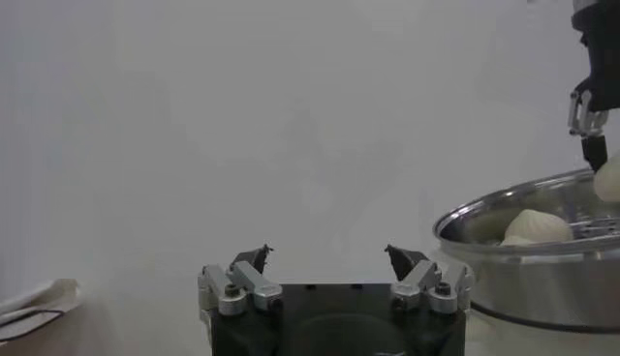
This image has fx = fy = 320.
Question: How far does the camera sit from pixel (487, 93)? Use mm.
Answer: It's 660 millimetres away.

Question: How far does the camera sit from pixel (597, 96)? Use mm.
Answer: It's 344 millimetres away.

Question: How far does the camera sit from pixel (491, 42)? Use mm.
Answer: It's 660 millimetres away.

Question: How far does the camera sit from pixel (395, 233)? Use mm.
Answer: It's 657 millimetres away.

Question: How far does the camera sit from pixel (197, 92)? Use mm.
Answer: It's 636 millimetres away.

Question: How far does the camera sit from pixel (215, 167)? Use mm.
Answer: It's 640 millimetres away.

